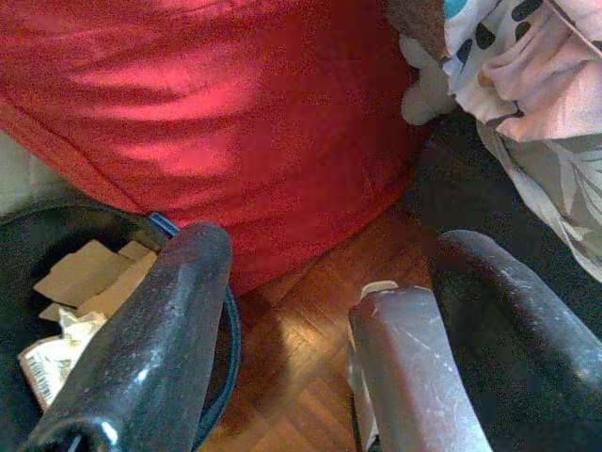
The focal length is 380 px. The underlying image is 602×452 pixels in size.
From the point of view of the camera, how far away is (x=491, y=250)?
0.082m

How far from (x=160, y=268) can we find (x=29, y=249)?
452 mm

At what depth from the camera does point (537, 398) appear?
0.199 feet

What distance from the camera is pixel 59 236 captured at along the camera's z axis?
0.431 meters

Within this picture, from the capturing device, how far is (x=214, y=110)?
0.957ft

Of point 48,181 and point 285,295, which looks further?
point 285,295

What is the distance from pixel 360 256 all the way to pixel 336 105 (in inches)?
12.02

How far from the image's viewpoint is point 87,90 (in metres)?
0.218

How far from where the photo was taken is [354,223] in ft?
1.885

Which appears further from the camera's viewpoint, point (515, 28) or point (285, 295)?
point (285, 295)

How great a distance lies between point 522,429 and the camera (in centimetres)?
6.4

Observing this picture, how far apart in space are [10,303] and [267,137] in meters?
0.375

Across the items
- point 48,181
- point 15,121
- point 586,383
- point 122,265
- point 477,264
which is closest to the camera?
point 586,383

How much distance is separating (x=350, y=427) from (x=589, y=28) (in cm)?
53.4

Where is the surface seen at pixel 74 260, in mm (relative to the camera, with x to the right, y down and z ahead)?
(-273, 40, 448)

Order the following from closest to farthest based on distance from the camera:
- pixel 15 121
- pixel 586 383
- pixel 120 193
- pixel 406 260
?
pixel 586 383 → pixel 15 121 → pixel 120 193 → pixel 406 260

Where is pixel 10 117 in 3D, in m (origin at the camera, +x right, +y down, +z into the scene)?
(-0.174, -0.066, 0.223)

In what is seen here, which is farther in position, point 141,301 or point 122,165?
point 122,165

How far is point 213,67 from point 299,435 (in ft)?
1.667

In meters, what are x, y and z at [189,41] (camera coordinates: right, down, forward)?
(-0.070, -0.114, 0.231)

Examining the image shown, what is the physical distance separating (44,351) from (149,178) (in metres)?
0.306

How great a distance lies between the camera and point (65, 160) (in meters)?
0.277

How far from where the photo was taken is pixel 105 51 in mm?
202
